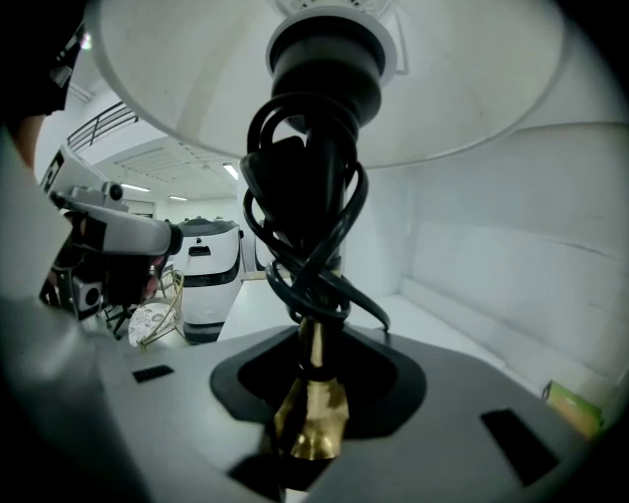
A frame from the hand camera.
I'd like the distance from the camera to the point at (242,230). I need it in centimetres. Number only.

150.3

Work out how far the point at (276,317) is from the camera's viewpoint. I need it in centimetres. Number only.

39.7

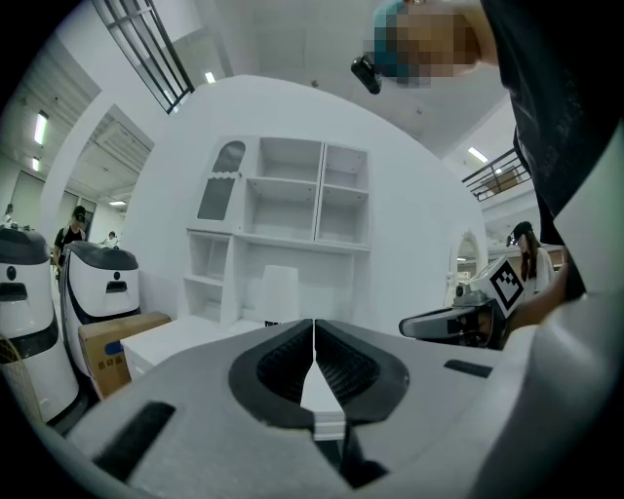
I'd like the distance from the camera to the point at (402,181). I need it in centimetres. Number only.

105.9

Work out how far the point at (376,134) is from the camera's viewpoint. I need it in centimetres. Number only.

111.8

